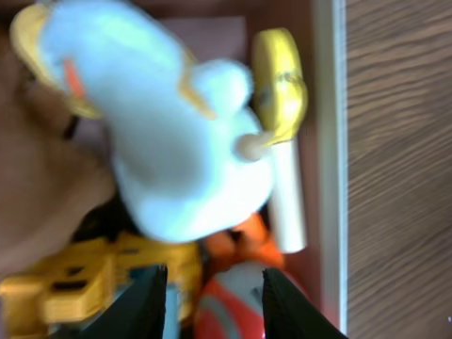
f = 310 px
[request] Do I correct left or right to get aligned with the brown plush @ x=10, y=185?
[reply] Looks like left.
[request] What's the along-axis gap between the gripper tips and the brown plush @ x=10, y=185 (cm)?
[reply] 2.1 cm ahead.
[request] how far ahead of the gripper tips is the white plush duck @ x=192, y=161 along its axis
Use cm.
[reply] Looks like 4.4 cm.
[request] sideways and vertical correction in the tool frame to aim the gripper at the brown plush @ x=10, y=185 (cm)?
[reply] The gripper should go 7.0 cm to the left and 2.2 cm up.
